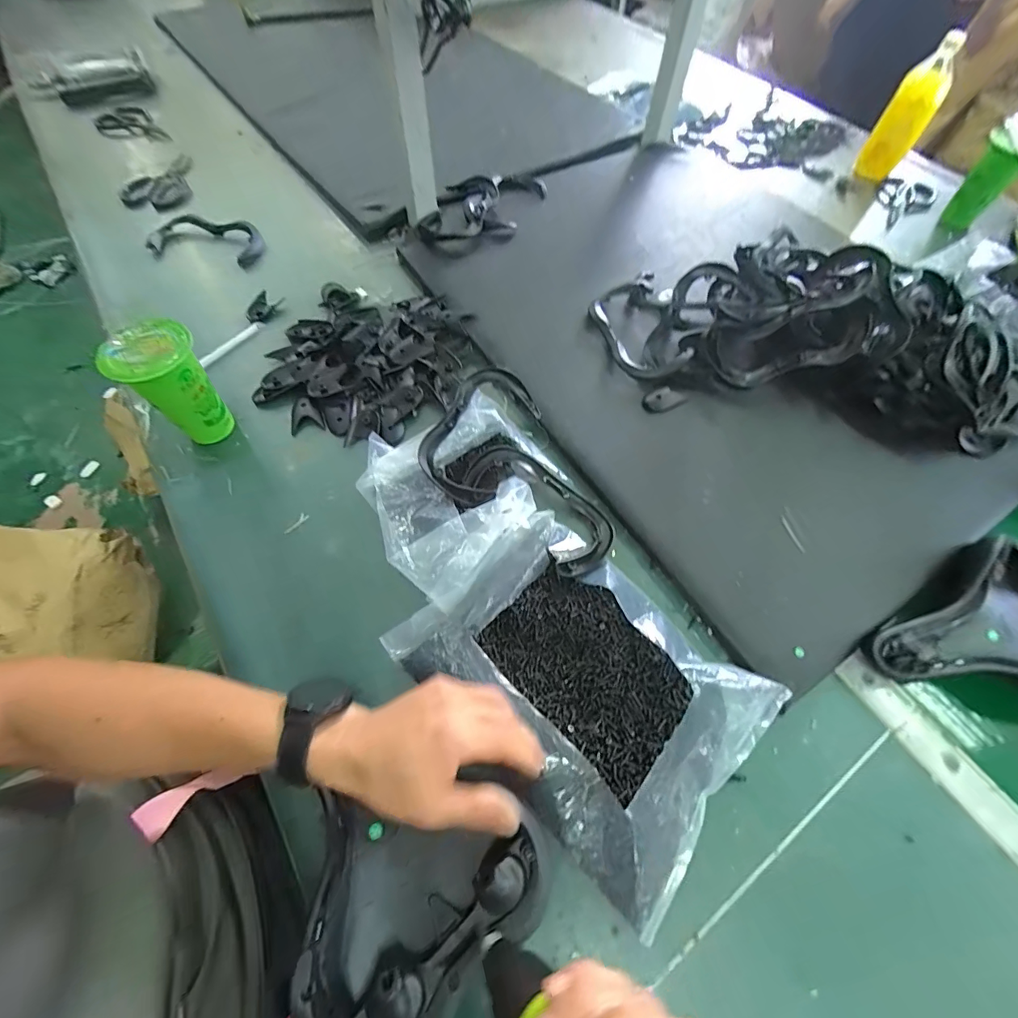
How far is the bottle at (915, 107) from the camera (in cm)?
89.0
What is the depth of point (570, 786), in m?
0.399
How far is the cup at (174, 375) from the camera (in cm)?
52.2
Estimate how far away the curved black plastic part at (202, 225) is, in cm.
75.9
